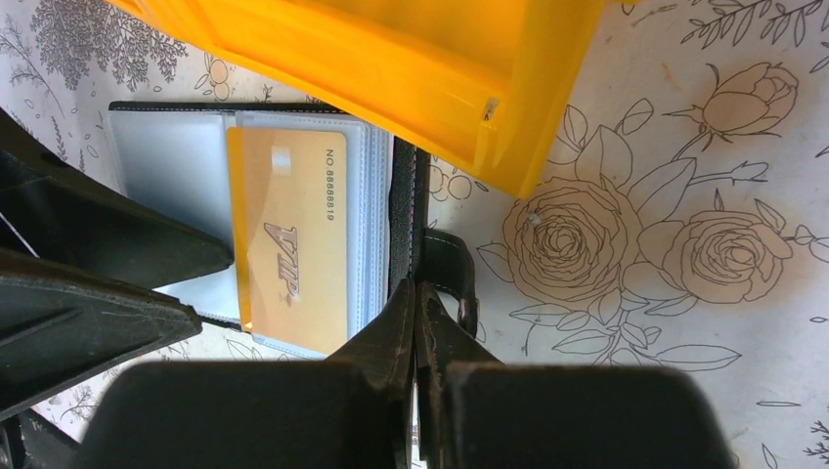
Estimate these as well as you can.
Since the yellow bin @ (453, 70) won't move, the tan card must go to the right in the image to meet it.
the depth move for the yellow bin @ (453, 70) to reach the tan card, relative to the camera, is farther
